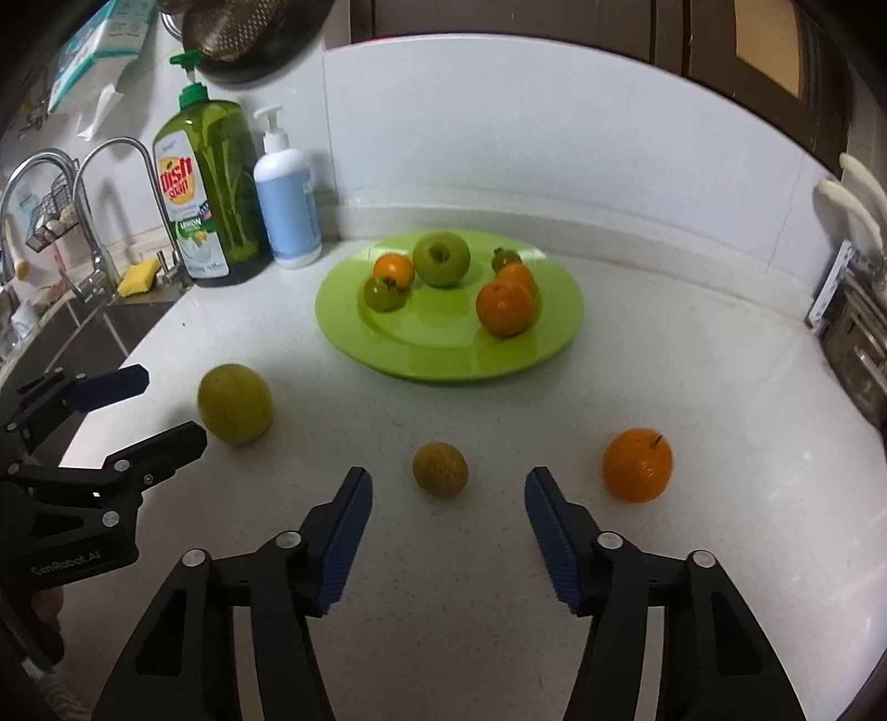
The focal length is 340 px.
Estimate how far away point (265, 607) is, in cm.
5.0
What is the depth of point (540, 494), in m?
0.095
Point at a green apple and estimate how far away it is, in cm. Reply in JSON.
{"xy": [442, 256], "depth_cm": 27.3}
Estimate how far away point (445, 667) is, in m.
0.113
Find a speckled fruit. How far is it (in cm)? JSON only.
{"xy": [438, 464], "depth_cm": 16.2}
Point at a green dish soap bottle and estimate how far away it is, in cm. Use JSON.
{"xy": [204, 151], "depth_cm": 21.3}
